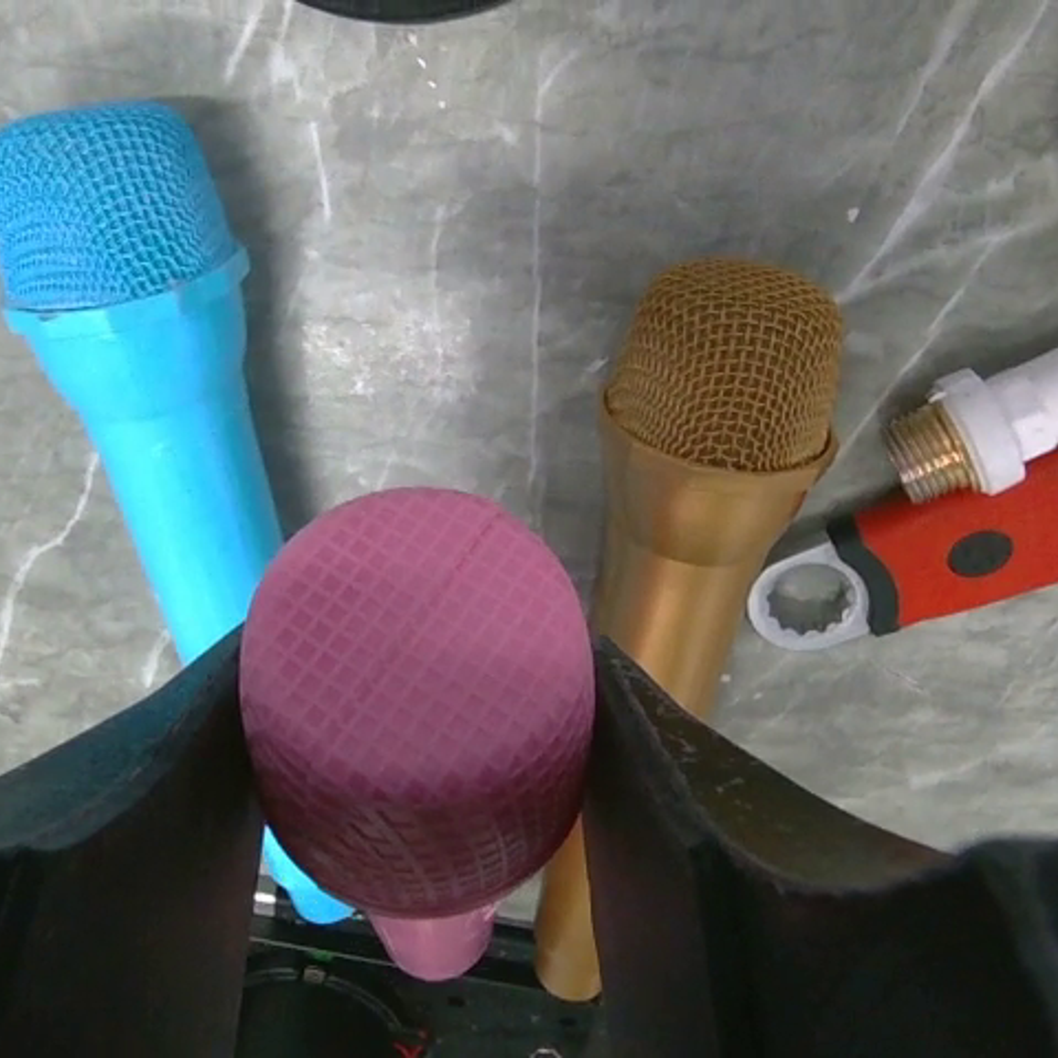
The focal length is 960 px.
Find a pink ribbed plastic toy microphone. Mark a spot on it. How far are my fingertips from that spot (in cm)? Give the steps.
Where the fingertips would meet: pixel (434, 646), depth ~ 14.9 cm
Pink ribbed plastic toy microphone: pixel (415, 629), depth ~ 10.6 cm
Ahead = object depth - fingertip depth = 10.6 - 14.9 = -4.3 cm
Right of the fingertips ~ 0.0 cm
Down from the fingertips ~ -0.7 cm
Distance = sqrt(ahead**2 + right**2 + down**2) = sqrt((-4.3)**2 + 0.0**2 + (-0.7)**2) = 4.4 cm
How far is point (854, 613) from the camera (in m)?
0.237
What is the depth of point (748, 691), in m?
0.266
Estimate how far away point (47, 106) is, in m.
0.205
